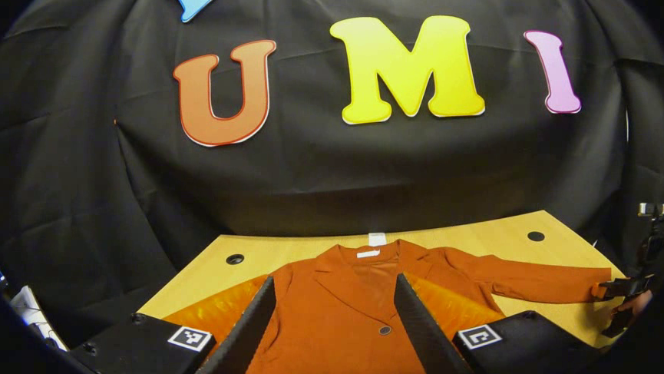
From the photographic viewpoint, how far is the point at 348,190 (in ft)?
1.833

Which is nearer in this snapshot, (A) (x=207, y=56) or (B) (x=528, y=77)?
(B) (x=528, y=77)

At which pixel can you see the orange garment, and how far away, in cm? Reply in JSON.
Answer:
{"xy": [341, 356], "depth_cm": 26.6}

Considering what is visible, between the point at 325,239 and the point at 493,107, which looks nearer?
the point at 493,107

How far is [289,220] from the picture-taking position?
2.102ft

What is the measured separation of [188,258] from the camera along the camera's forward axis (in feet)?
2.266

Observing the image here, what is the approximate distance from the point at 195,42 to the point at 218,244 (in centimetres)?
66.4

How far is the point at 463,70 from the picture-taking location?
0.435 m

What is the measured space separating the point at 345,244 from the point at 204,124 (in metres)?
0.500

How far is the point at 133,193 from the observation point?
0.574 metres

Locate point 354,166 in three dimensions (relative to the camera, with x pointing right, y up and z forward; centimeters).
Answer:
(4.9, 5.1, 53.5)

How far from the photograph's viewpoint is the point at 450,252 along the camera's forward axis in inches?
18.98

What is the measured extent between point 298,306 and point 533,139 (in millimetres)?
691

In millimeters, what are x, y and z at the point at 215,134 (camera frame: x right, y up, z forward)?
(-290, 145, 546)

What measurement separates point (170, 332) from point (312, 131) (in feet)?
1.653

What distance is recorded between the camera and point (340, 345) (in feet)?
0.943

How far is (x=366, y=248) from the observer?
0.570m
